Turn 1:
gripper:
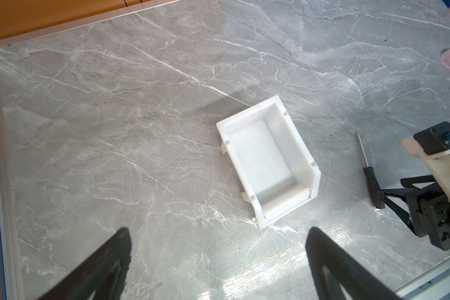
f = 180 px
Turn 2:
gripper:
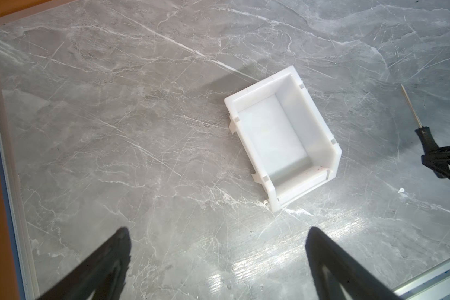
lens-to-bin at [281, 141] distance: 33.8 cm
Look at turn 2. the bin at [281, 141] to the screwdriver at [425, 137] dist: 21.4 cm
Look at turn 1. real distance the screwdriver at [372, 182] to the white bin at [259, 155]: 22.6 cm
